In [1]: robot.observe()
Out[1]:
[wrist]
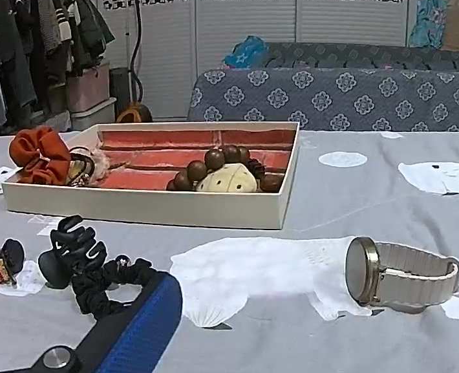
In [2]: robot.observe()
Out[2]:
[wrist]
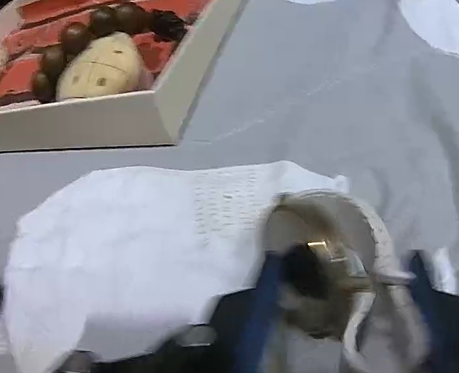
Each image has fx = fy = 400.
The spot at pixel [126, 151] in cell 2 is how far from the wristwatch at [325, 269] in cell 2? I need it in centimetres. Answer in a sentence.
The vector from the wristwatch at [325, 269] in cell 2 to the spot at pixel [126, 151] in cell 2 has a length of 13.8 centimeters.
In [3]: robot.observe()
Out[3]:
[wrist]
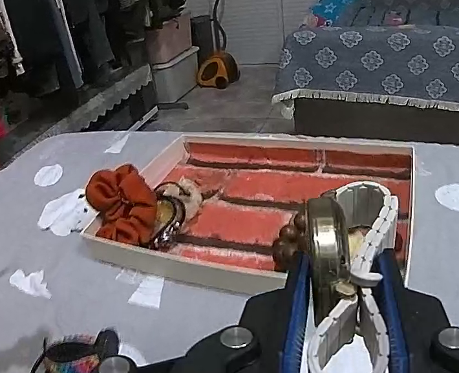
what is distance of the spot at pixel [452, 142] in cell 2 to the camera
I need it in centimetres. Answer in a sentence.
Looking through the camera, the spot at pixel [452, 142] in cell 2 is about 15.6 centimeters away.
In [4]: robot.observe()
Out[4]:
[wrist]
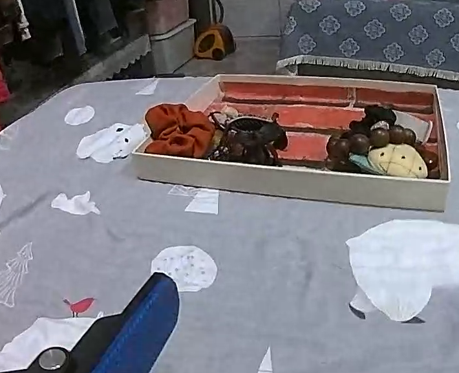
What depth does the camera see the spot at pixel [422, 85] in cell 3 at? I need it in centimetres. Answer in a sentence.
The spot at pixel [422, 85] in cell 3 sits 137.1 centimeters from the camera.
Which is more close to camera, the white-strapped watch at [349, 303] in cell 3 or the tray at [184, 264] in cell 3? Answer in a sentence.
From the camera's viewpoint, the closer of the white-strapped watch at [349, 303] in cell 3 and the tray at [184, 264] in cell 3 is the white-strapped watch.
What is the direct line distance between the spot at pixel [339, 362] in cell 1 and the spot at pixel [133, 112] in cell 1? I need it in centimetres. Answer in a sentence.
The distance separating the spot at pixel [339, 362] in cell 1 and the spot at pixel [133, 112] in cell 1 is roughly 332.1 centimeters.
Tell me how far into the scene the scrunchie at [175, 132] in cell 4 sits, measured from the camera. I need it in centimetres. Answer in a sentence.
The estimated depth of the scrunchie at [175, 132] in cell 4 from the camera is 45.1 centimeters.
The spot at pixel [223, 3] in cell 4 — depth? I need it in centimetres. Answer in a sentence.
Seen from the camera, the spot at pixel [223, 3] in cell 4 lies at a depth of 349.6 centimeters.
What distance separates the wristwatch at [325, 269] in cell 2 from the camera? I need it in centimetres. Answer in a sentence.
The distance between the camera and the wristwatch at [325, 269] in cell 2 comes out to 11.1 centimeters.
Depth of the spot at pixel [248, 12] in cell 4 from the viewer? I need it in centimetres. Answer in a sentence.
The camera is separated from the spot at pixel [248, 12] in cell 4 by 347.8 centimeters.
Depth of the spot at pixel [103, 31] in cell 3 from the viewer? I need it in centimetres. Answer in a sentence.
The range from the camera to the spot at pixel [103, 31] in cell 3 is 188.6 centimeters.
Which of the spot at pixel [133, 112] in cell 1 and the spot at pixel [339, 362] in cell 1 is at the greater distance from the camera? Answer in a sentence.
Of the spot at pixel [133, 112] in cell 1 and the spot at pixel [339, 362] in cell 1, the more distant from the viewpoint is the spot at pixel [133, 112] in cell 1.
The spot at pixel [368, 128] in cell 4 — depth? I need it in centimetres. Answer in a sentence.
The distance between the camera and the spot at pixel [368, 128] in cell 4 comes out to 37.8 centimeters.
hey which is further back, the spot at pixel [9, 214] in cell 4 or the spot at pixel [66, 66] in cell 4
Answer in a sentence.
Comparing the spot at pixel [66, 66] in cell 4 and the spot at pixel [9, 214] in cell 4, the more distant object is the spot at pixel [66, 66] in cell 4.
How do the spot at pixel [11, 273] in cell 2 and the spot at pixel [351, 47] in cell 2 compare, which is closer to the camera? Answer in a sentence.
Of the spot at pixel [351, 47] in cell 2 and the spot at pixel [11, 273] in cell 2, the one nearer the lens is the spot at pixel [11, 273] in cell 2.
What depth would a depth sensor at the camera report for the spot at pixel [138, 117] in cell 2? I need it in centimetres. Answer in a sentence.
The camera is separated from the spot at pixel [138, 117] in cell 2 by 19.5 centimeters.
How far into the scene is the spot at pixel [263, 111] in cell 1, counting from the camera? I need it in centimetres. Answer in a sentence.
The distance between the lens and the spot at pixel [263, 111] in cell 1 is 162.1 centimeters.
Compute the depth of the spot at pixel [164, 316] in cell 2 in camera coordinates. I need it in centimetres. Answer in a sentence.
The distance from the camera to the spot at pixel [164, 316] in cell 2 is 14.3 centimeters.
